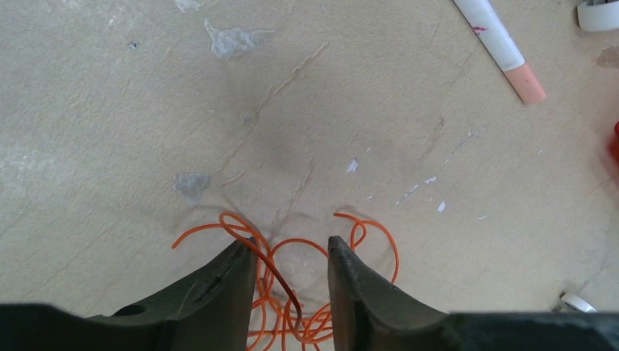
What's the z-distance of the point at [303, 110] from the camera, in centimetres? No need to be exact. 17 centimetres
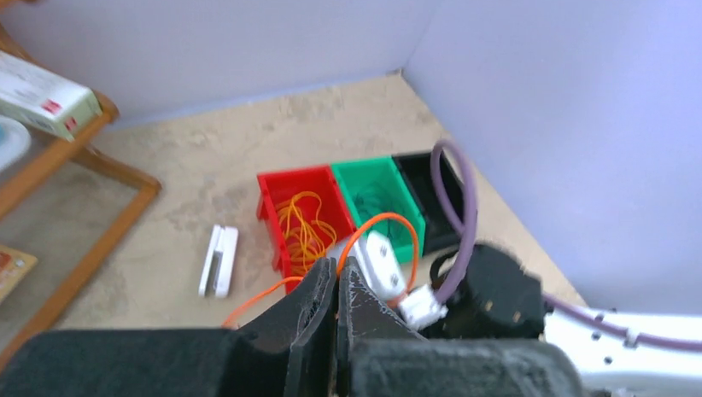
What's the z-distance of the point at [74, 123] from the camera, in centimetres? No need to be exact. 40 centimetres
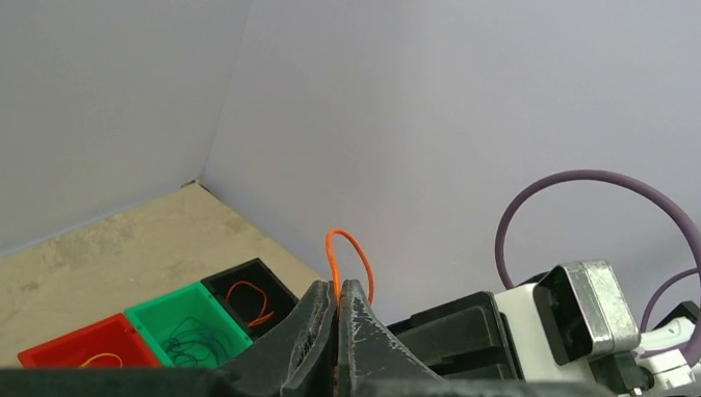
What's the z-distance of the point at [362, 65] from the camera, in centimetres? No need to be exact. 79 centimetres
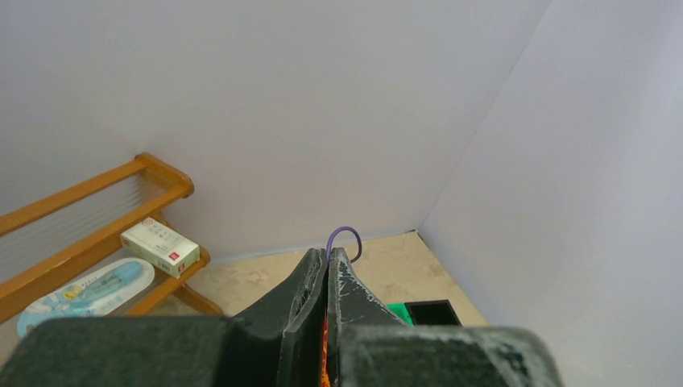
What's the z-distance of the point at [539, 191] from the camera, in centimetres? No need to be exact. 79 centimetres
